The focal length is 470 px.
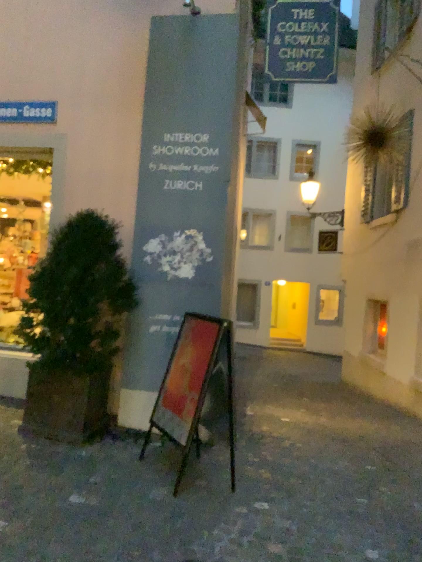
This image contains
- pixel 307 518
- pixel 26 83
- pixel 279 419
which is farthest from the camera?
pixel 279 419

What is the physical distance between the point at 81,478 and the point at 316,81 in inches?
162

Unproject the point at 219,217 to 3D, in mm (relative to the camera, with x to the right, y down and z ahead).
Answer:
(85, -509, 4148)

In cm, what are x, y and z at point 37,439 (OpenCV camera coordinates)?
(-129, 123, 352)

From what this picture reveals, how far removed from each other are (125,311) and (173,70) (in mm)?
2231

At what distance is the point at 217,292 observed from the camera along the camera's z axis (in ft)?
13.6

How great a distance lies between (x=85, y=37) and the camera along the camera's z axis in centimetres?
445

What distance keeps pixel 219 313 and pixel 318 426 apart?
1.87 meters

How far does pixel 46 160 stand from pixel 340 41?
309cm

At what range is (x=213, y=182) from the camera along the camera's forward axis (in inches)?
164

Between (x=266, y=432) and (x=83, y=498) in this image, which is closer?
(x=83, y=498)

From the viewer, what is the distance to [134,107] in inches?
174

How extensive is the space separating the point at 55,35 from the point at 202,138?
5.79 feet

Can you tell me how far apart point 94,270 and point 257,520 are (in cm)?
212

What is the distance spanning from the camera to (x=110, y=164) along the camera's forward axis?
4.43m

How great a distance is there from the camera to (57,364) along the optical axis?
3465 millimetres

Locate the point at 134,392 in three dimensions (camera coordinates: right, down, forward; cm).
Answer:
(-67, 104, 413)

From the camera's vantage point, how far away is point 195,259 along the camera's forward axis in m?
4.17

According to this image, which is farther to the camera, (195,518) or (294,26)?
(294,26)

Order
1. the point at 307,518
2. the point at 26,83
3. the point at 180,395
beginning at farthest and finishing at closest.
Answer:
the point at 26,83, the point at 180,395, the point at 307,518

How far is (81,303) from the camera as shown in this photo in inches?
139

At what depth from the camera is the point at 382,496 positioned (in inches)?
128
